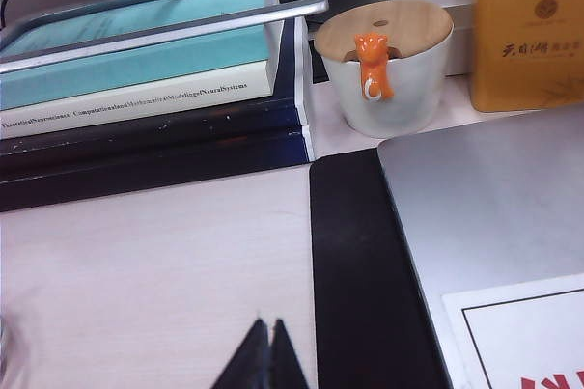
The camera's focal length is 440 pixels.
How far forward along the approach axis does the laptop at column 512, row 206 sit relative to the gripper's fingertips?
I'd say 137 millimeters.
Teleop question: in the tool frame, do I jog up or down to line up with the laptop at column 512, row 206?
You'd move down.
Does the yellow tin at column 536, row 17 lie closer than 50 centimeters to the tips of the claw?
yes
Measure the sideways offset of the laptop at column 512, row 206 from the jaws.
117 millimeters right.
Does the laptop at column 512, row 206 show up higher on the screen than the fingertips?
Yes.
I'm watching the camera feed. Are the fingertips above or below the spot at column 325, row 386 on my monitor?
The fingertips appear above the spot at column 325, row 386 in the photo.
